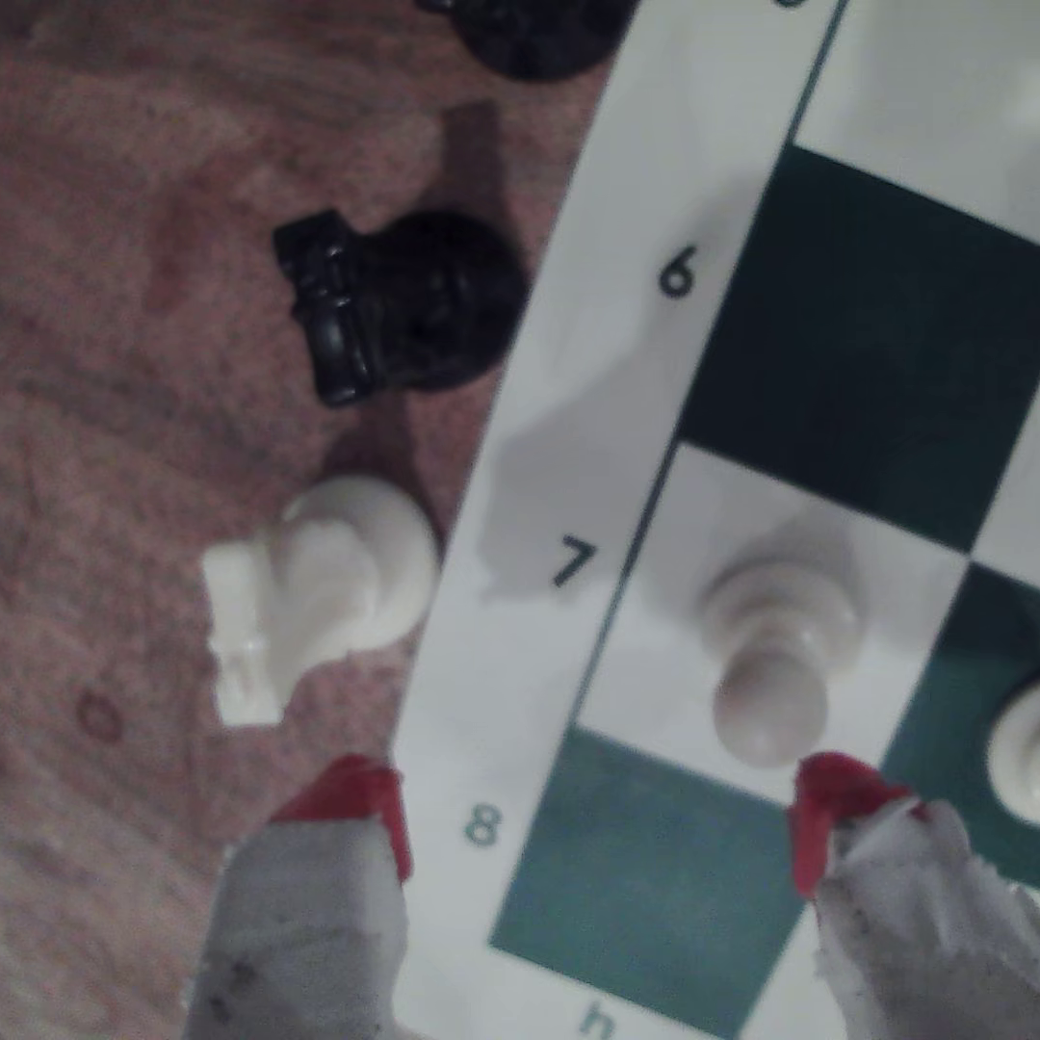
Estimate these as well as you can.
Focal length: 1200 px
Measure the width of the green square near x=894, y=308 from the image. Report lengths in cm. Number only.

3.7

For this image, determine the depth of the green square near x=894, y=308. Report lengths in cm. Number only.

13.1

